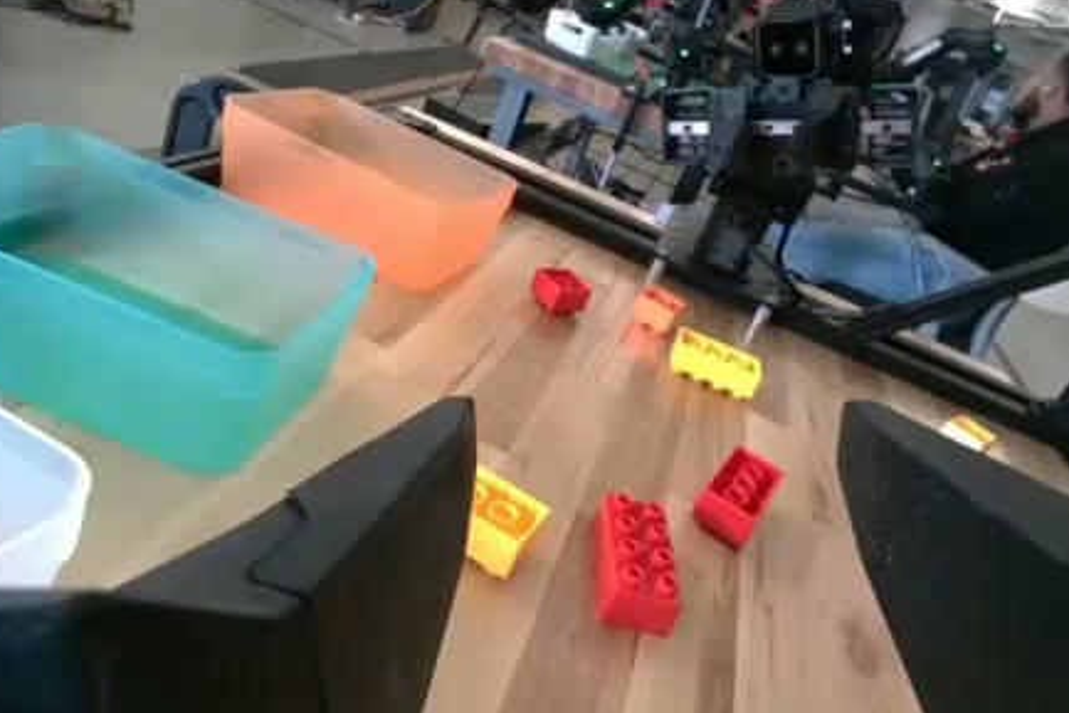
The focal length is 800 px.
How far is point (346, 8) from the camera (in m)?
5.102
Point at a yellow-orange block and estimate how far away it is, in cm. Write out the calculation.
Position in the image: (707, 358)
Edge pixels: (671, 347), (758, 383)
Apparent size = sqrt((758 - 671)^2 + (383 - 347)^2) = 94 px
Physical size: about 6.8 cm
Distance = focal length * physical size / apparent size = 800 * 6.8 / 94 = 57.9 cm
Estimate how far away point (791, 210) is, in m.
0.731
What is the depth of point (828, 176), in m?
0.586
